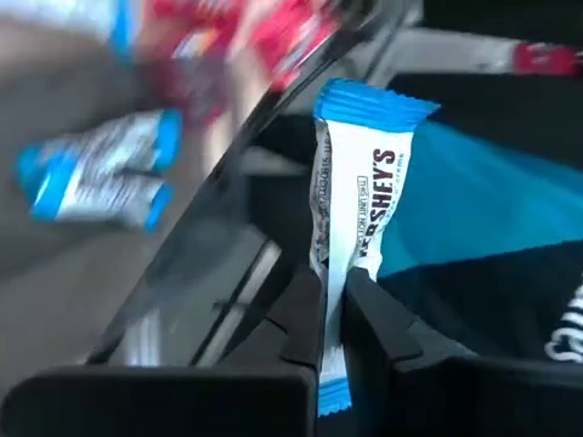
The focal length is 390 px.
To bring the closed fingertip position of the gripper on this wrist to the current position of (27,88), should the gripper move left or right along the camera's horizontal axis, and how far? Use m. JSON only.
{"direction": "left", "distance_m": 0.151}

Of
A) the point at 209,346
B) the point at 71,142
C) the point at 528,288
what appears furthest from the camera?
the point at 209,346

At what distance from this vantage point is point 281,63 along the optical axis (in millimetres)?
352

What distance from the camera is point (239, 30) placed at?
30.9 cm

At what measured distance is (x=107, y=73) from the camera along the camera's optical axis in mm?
239

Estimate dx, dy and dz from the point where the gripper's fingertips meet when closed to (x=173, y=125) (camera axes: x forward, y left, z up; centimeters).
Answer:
(16.3, 9.2, 8.4)

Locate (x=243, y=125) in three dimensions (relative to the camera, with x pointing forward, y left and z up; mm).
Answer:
(357, 43, 84)

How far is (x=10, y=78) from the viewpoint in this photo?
0.659 ft

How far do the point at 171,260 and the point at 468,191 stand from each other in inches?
19.56

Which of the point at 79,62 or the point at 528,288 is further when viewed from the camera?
the point at 528,288

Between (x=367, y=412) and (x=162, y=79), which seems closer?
(x=367, y=412)

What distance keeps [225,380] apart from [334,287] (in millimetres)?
60

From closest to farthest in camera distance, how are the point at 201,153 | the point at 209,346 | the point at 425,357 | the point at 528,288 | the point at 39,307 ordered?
the point at 425,357 → the point at 39,307 → the point at 201,153 → the point at 528,288 → the point at 209,346

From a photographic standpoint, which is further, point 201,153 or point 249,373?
point 201,153

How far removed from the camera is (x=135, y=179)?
0.27 metres

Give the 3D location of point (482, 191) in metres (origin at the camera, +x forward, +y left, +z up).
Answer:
(0.628, -0.307, 0.044)

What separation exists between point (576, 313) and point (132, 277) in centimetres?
54.2

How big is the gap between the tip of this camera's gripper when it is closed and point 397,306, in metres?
0.03

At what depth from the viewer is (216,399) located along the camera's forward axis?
3.4cm

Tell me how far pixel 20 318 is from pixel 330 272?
250mm

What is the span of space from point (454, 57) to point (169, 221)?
3035 mm

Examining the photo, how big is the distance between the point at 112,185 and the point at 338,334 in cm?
21.2

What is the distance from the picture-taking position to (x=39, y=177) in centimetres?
21.9

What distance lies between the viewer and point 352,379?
80mm

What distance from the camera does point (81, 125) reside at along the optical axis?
0.781 ft

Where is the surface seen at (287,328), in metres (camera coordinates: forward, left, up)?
(0.070, 0.001, -0.020)

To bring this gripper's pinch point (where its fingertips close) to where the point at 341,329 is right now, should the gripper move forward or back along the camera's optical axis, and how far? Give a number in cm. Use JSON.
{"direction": "back", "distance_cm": 2.1}
